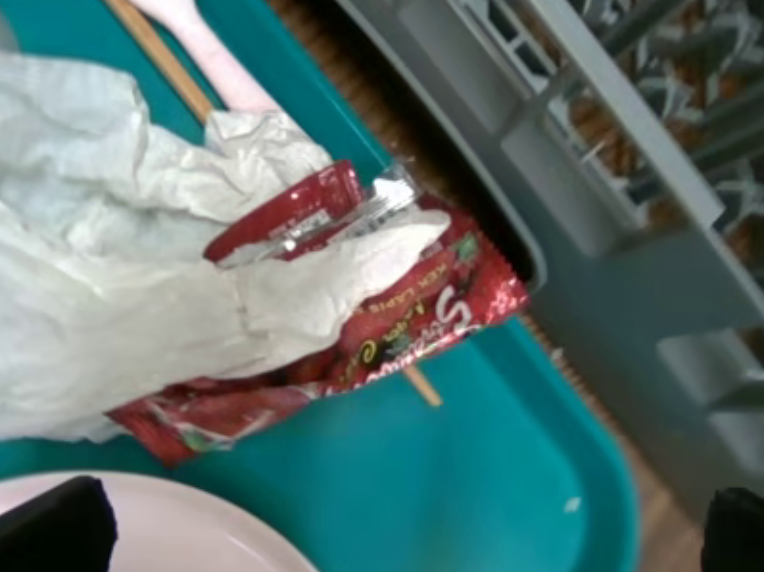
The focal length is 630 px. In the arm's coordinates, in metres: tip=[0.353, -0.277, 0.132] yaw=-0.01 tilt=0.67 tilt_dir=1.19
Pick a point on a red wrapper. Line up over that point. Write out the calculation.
Red wrapper: at (457, 296)
Going straight down, the gripper lands at: (303, 442)
Offset right in the picture ≈ 0.037 m
Offset up in the picture ≈ 0.045 m
Picture right, in the arm's axes = (cos(yaw), sin(yaw)) = (cos(-0.01), sin(-0.01)) = (1.000, -0.010)
Picture up, in the arm's axes = (-sin(yaw), cos(yaw)) = (0.010, 1.000)
Move = offset right × picture right + offset up × picture up = 0.037 × (1.000, -0.010) + 0.045 × (0.010, 1.000) = (0.037, 0.045) m
Goal = tip + move = (0.353, -0.277) + (0.037, 0.045) = (0.390, -0.232) m
Distance to move = √(0.037² + 0.045²) = 0.058 m
Lined up to begin with (within 0.02 m)? 0.058 ≥ 0.02, so no
